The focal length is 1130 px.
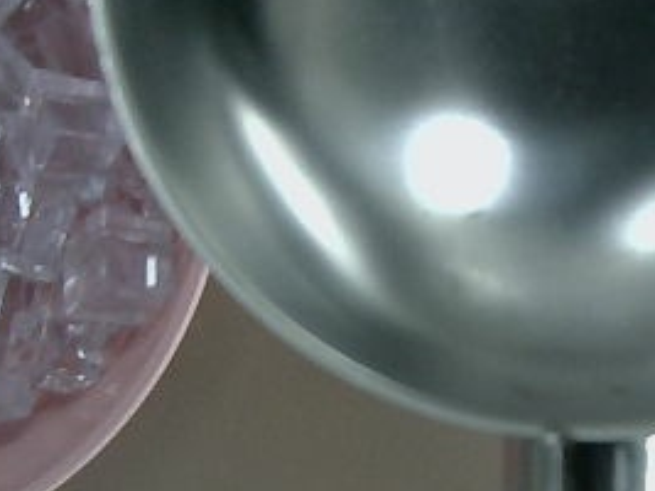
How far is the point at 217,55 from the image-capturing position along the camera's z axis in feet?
0.438

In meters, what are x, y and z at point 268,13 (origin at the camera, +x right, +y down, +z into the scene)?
(-0.006, -0.026, 0.136)

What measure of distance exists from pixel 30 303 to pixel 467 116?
18.9 cm

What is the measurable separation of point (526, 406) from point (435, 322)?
0.055 ft

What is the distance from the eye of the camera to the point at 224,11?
135 millimetres

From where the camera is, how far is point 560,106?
0.134 meters

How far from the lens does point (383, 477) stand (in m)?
0.347

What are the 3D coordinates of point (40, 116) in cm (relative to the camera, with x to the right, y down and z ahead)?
(-6.8, -3.0, 29.1)

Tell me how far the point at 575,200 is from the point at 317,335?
35 millimetres

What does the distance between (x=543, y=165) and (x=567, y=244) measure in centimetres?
1.0

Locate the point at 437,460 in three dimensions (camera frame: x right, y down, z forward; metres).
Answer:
(0.034, 0.066, 0.345)

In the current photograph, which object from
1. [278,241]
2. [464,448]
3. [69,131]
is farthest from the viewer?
[464,448]

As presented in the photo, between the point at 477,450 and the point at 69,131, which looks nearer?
the point at 69,131

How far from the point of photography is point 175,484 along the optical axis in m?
0.352

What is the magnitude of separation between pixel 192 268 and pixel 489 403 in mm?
152

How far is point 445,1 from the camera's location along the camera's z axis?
137 mm

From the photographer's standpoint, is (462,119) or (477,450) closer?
(462,119)

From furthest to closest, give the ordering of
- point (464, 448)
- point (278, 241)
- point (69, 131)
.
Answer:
1. point (464, 448)
2. point (69, 131)
3. point (278, 241)

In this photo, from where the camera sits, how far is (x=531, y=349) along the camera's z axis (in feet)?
0.402

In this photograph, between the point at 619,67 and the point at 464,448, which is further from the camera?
the point at 464,448

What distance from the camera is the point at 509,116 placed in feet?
0.440

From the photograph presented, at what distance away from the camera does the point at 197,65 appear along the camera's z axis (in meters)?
0.133

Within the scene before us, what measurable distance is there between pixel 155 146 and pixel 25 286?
18.1cm
